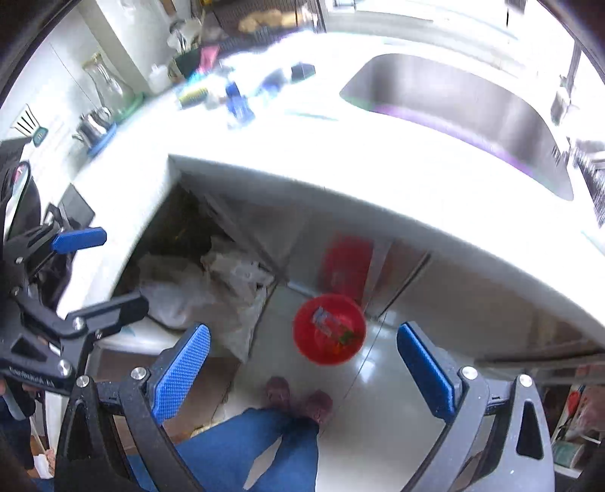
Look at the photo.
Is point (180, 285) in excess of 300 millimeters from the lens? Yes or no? Yes
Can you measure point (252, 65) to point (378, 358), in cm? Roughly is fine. 92
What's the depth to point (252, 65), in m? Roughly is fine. 0.33
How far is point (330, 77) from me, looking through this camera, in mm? 267
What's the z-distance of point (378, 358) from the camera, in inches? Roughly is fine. 29
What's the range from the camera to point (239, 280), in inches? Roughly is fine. 28
